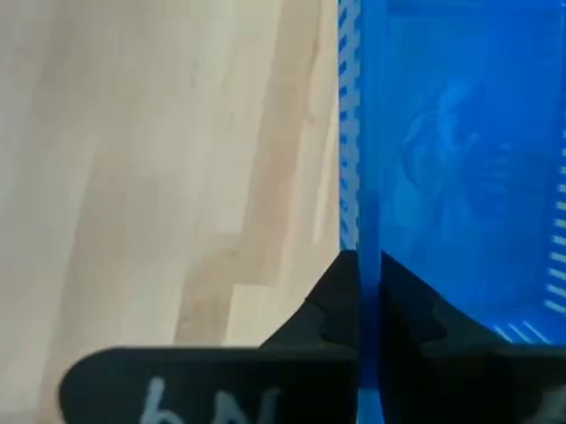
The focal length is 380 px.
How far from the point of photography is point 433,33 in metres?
0.167

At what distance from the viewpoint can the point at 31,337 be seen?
0.978 ft

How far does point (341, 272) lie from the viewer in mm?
90

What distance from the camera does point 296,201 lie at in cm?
41.3

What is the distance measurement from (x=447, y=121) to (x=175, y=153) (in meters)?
0.252

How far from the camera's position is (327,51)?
44.3cm

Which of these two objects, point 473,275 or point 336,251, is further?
point 336,251

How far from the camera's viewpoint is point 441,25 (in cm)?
16.7

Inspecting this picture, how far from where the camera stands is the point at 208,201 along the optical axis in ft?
1.204

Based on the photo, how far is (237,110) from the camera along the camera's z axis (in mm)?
386

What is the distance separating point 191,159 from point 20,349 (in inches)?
7.76

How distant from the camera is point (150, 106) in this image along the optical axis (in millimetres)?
347

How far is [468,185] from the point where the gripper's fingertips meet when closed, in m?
0.109

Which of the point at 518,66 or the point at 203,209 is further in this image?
the point at 203,209

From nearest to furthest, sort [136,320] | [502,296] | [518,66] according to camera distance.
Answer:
[518,66]
[502,296]
[136,320]

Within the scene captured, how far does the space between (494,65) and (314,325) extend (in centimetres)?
16.9

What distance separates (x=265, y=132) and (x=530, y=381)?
382 millimetres

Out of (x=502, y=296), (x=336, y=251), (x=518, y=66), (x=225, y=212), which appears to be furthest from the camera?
(x=336, y=251)

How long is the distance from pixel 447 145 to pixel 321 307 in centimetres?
13.7

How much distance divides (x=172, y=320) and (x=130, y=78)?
0.708 ft

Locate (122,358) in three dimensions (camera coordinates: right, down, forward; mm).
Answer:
(-15, 14, 37)

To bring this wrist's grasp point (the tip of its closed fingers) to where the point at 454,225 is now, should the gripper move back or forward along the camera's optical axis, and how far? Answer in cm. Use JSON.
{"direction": "forward", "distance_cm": 7.7}

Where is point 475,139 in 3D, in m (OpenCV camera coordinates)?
(0.094, -0.035, 0.178)

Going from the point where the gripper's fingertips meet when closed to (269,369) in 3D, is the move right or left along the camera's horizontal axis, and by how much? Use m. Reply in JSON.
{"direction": "left", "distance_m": 0.021}

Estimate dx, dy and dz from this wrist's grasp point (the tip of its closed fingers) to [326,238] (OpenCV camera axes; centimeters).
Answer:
(3.0, 1.2, 32.1)

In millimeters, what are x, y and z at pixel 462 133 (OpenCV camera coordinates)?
(87, -38, 177)

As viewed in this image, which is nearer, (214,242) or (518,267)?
(518,267)
